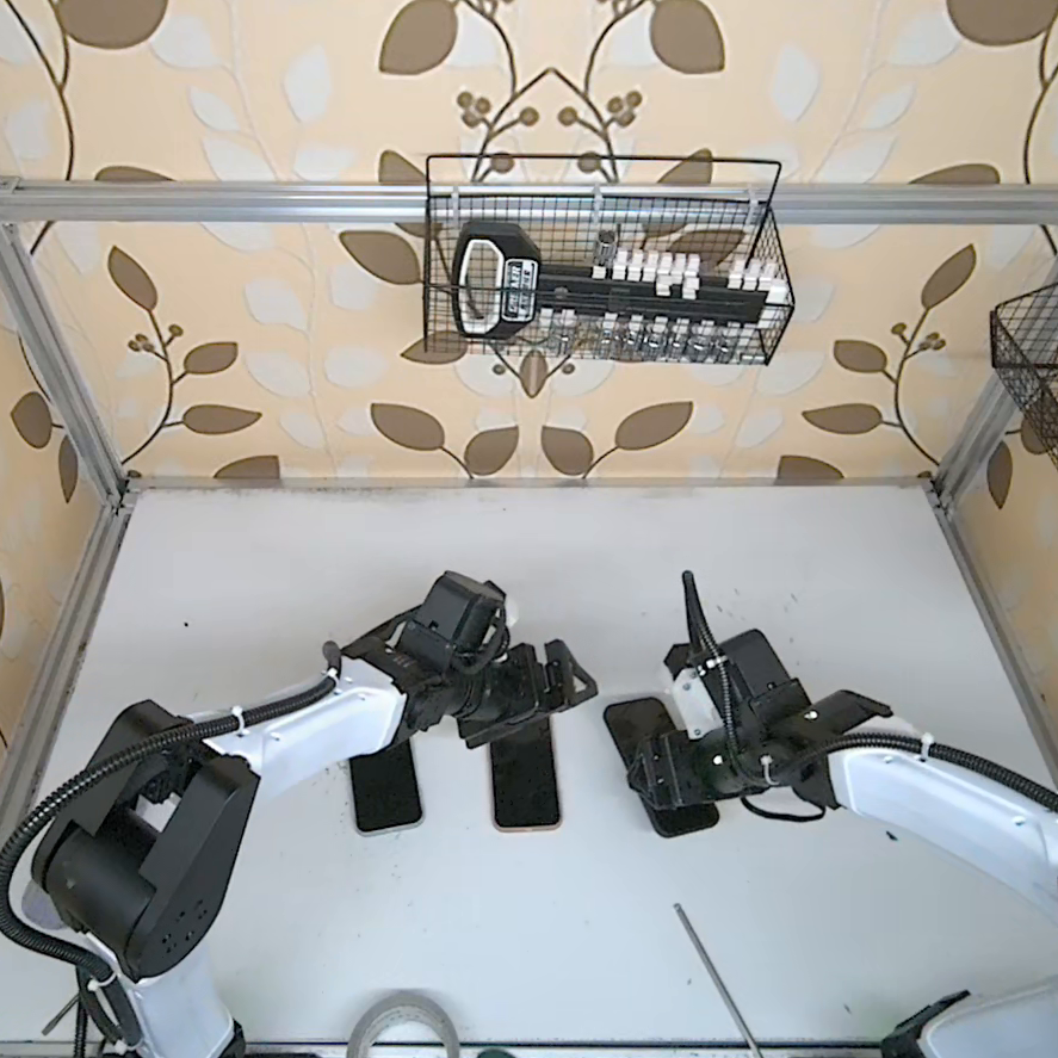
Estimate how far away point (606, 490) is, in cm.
122.8
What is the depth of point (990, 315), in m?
0.865
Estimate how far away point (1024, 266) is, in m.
1.000
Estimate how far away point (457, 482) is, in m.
1.256
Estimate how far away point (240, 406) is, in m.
1.163
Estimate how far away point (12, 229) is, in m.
0.959
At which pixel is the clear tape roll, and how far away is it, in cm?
(378, 1010), 76.7 cm
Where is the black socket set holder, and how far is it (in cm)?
(637, 297), 83.8 cm
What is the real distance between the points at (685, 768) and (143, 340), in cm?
81.7
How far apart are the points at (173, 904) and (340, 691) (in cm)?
19.0
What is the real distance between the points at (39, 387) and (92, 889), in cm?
81.2
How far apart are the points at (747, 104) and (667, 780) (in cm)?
66.0
